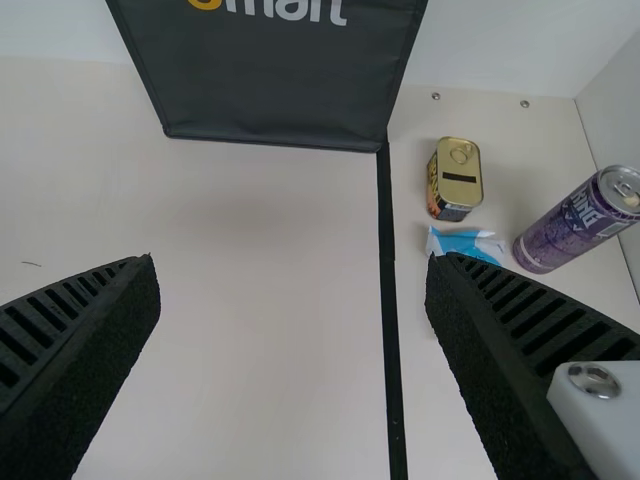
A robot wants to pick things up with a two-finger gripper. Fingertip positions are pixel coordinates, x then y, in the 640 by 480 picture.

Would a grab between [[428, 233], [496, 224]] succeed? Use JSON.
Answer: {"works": false, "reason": "slips"}

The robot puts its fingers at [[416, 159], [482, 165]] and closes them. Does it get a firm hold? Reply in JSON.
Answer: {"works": true}

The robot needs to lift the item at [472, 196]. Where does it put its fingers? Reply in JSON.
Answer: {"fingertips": [[418, 204], [485, 198]]}

